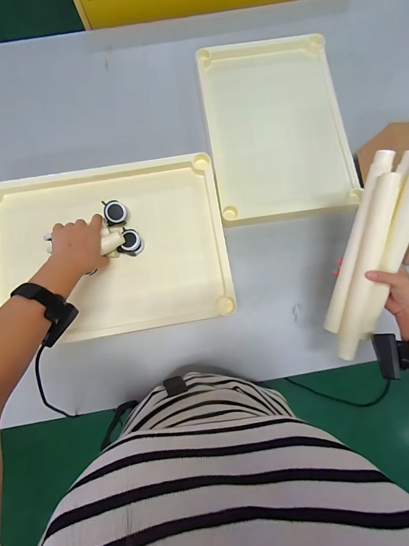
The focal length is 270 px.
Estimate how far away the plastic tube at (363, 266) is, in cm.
44.4
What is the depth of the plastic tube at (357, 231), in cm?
45.7
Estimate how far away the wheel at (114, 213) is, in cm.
52.8
